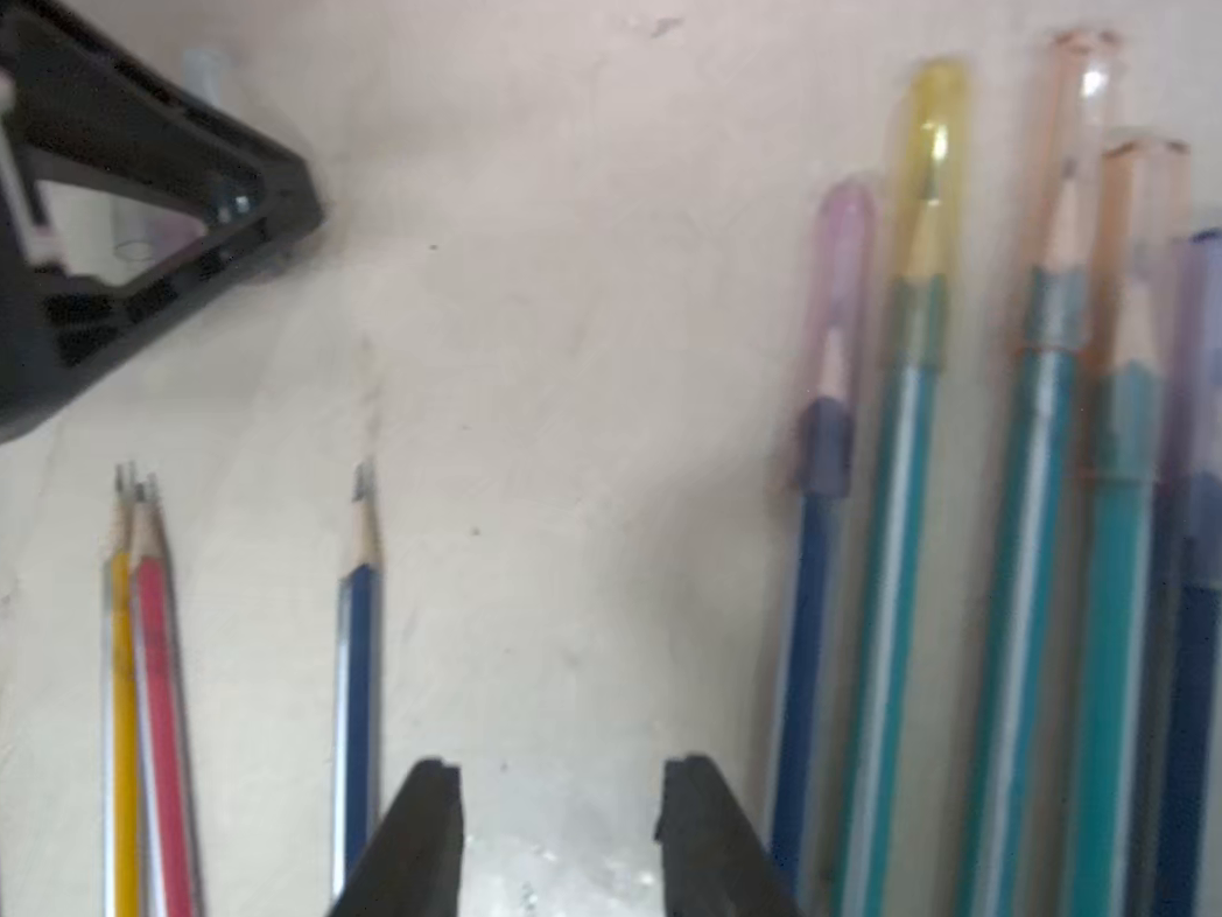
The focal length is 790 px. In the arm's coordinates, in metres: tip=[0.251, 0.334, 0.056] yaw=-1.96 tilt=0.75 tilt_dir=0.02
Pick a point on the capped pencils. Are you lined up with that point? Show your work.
Capped pencils: pixel (1019, 547)
Spot straight below the gripper: (651, 745)
Gap right in the picture ≈ 0.057 m
Gap up in the picture ≈ 0.030 m
Picture right, in the arm's axes = (cos(yaw), sin(yaw)) = (cos(-1.96), sin(-1.96)) = (-0.379, -0.925)
Picture up, in the arm's axes = (-sin(yaw), cos(yaw)) = (0.925, -0.379)
Move = gap right * picture right + gap up * picture up = 0.057 * (-0.379, -0.925) + 0.030 * (0.925, -0.379) = (0.006, -0.064) m
Target = tip + move = (0.251, 0.334) + (0.006, -0.064) = (0.257, 0.270) m
Length of the move = sqrt(0.006^2 + (-0.064)^2) = 0.064 m
Lined up (within 0.02 m)? 0.064 >= 0.02, so no
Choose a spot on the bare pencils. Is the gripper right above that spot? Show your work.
Bare pencils: pixel (153, 706)
Spot straight below the gripper: (651, 745)
Gap right in the picture ≈ -0.104 m
Gap up in the picture ≈ 0.000 m
Picture right, in the arm's axes = (cos(yaw), sin(yaw)) = (cos(-1.96), sin(-1.96)) = (-0.379, -0.925)
Picture up, in the arm's axes = (-sin(yaw), cos(yaw)) = (0.925, -0.379)
Move = gap right * picture right + gap up * picture up = -0.104 * (-0.379, -0.925) + 0.000 * (0.925, -0.379) = (0.039, 0.096) m
Target = tip + move = (0.251, 0.334) + (0.039, 0.096) = (0.290, 0.430) m
Length of the move = sqrt(0.039^2 + 0.096^2) = 0.104 m
Lined up (within 0.02 m)? 0.104 >= 0.02, so no
